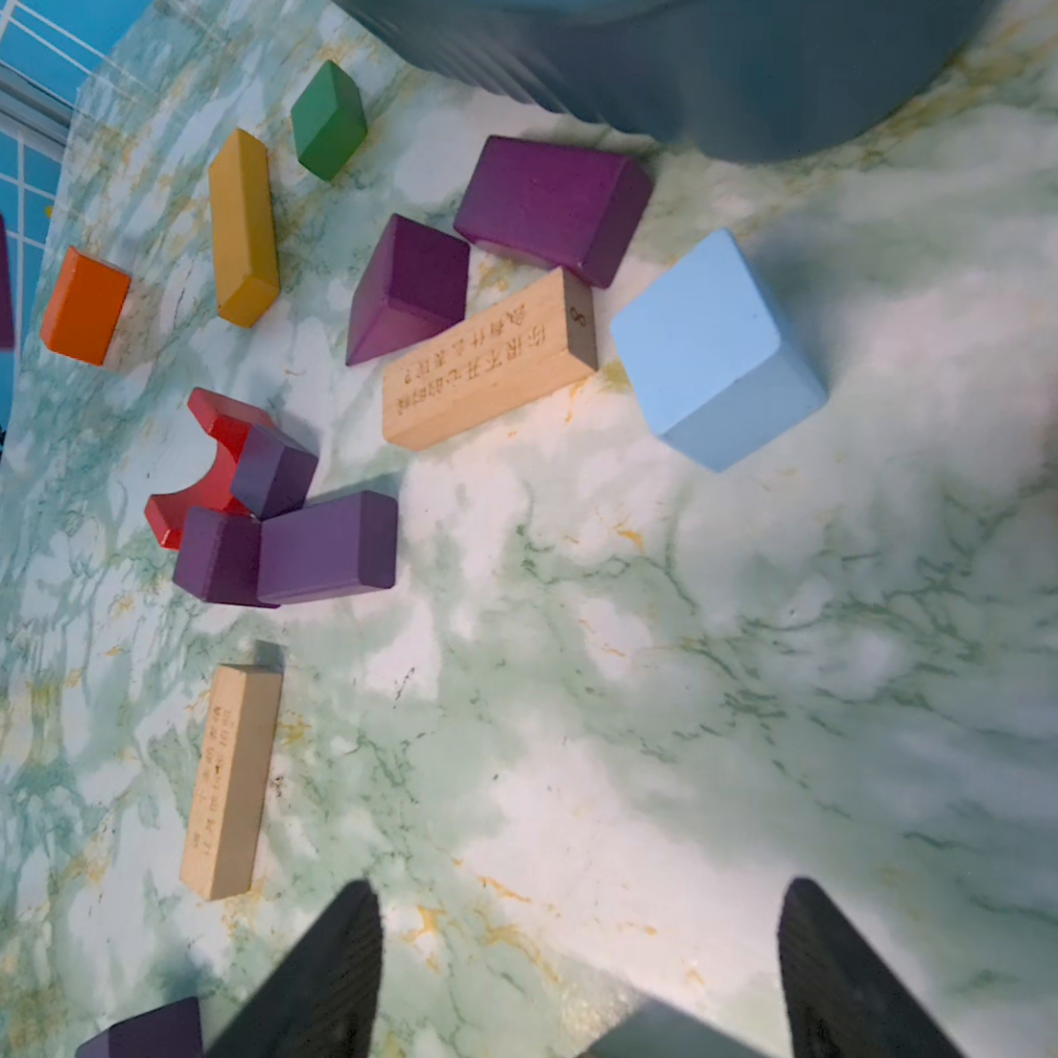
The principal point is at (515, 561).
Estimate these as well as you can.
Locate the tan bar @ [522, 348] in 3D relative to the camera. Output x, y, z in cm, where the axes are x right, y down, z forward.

(-1.0, -5.1, 17.4)

